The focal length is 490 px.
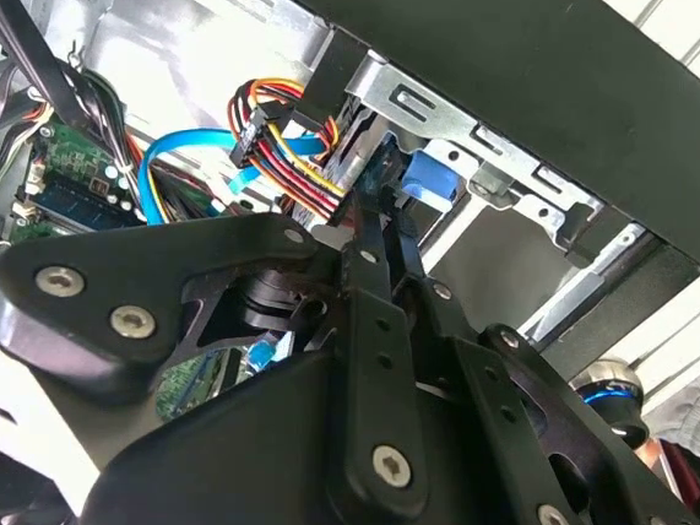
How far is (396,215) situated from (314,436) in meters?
0.095

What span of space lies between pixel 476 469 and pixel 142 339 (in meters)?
0.055

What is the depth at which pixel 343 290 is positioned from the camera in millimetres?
101

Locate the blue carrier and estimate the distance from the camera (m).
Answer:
(429, 178), 0.149 m

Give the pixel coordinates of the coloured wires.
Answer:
[297,177]

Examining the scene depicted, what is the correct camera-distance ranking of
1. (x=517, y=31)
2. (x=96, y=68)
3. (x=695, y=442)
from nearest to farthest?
(x=517, y=31), (x=96, y=68), (x=695, y=442)

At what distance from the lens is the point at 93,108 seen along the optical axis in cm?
21.6

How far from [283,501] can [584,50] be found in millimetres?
115

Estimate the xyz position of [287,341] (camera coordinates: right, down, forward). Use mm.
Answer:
(-14, 18, 110)

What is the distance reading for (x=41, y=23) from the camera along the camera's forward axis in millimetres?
216

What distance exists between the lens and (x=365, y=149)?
0.159 meters

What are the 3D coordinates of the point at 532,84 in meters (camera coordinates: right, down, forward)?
(0.045, -0.044, 0.118)

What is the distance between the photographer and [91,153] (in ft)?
0.969

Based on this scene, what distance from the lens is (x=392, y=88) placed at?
12.4 centimetres

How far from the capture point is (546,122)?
0.406 ft

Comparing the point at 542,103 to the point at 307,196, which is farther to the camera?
the point at 307,196

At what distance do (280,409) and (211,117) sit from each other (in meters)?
0.264

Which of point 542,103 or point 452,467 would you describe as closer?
point 452,467

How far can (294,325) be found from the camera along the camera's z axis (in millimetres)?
109
